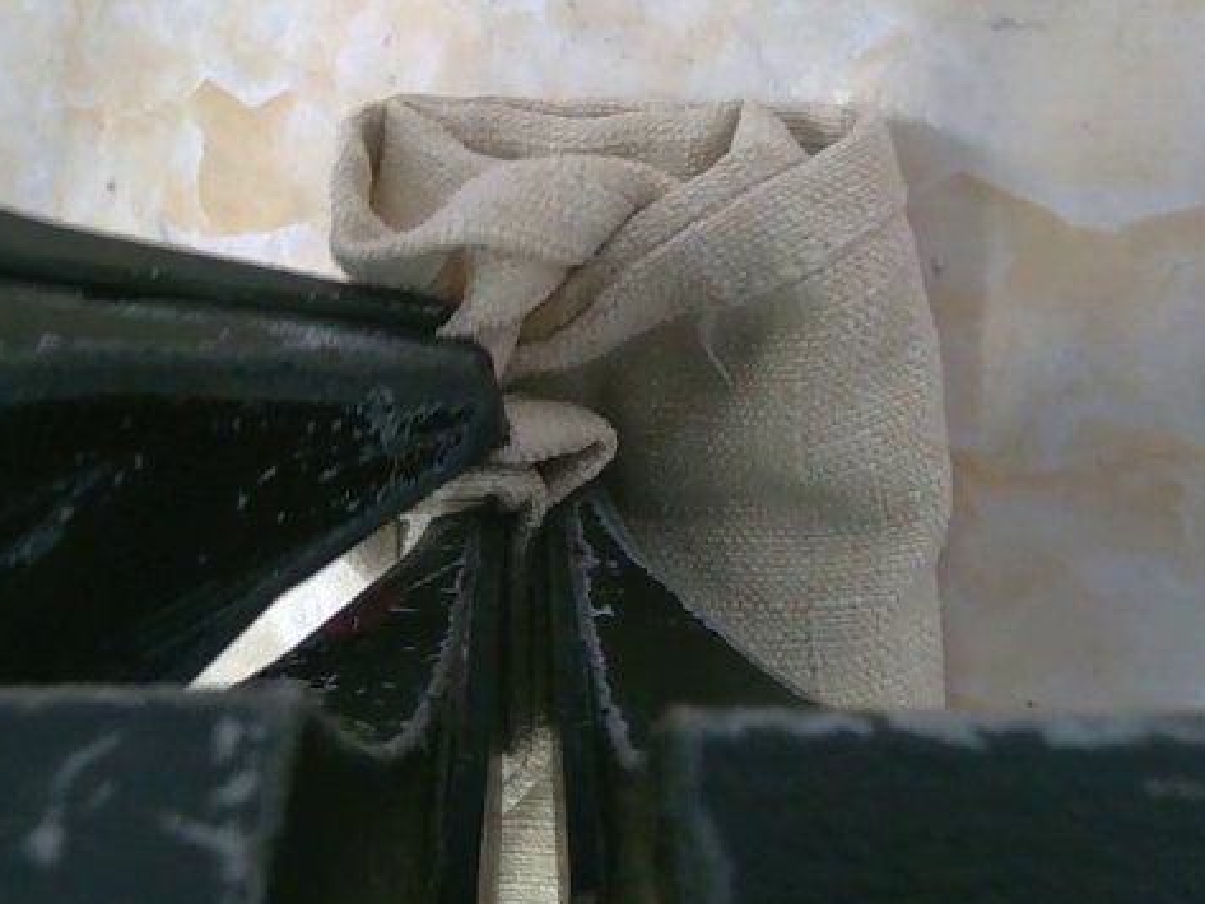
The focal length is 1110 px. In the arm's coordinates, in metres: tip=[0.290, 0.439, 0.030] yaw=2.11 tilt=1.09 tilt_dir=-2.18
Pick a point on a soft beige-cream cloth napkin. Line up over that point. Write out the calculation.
Soft beige-cream cloth napkin: at (663, 248)
Where the gripper would land: (588, 478)
Offset right in the image ≈ 0.033 m
Offset up in the image ≈ 0.027 m
Image right, in the arm's axes = (cos(yaw), sin(yaw)) = (cos(2.11), sin(2.11)) = (-0.513, 0.858)
Image up, in the arm's axes = (-sin(yaw), cos(yaw)) = (-0.858, -0.513)
Move = offset right × image right + offset up × image up = 0.033 × (-0.513, 0.858) + 0.027 × (-0.858, -0.513) = (-0.040, 0.014) m
New position = tip + move = (0.290, 0.439) + (-0.040, 0.014) = (0.250, 0.453) m
Distance to move = √((-0.040)² + 0.014²) = 0.042 m
Lined up already (within 0.02 m)? 0.042 ≥ 0.02, so no
